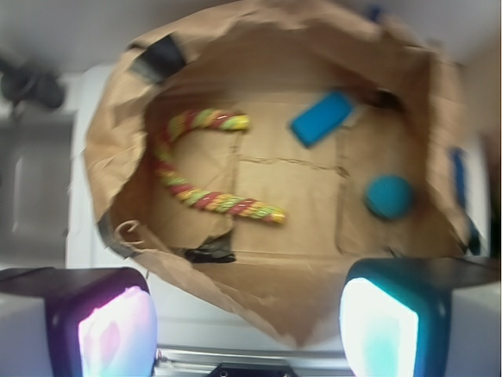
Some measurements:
Would a 60 mm slot accommodate the blue block at (321, 118) widthwise? Answer: yes
how long is the blue block at (321, 118) Answer: about 65 mm
Work out how far the blue block at (321, 118) is from the camera's viewpoint. Answer: about 245 mm
The blue ball at (390, 197) — how wide is it in reality? Answer: about 41 mm
Looking at this photo, what's the depth of the blue ball at (390, 197)? Answer: about 225 mm
